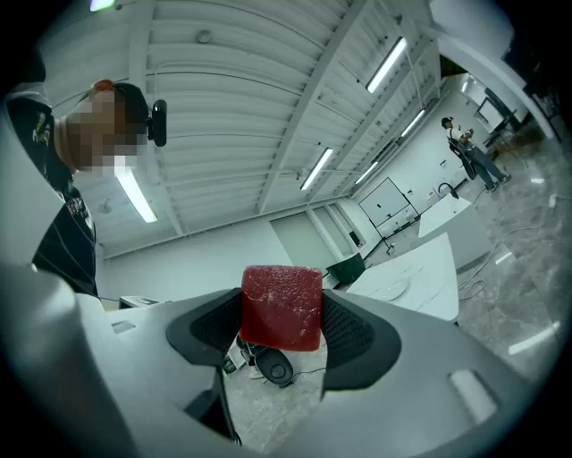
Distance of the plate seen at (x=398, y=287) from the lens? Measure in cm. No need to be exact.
50

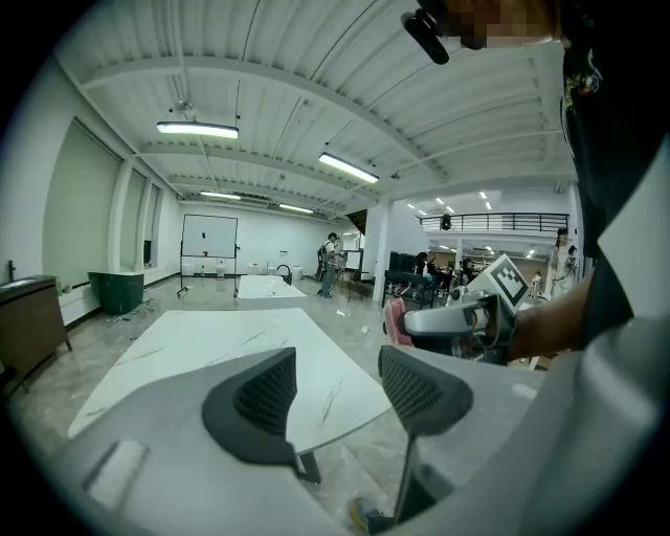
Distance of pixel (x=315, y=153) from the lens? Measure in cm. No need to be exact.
253

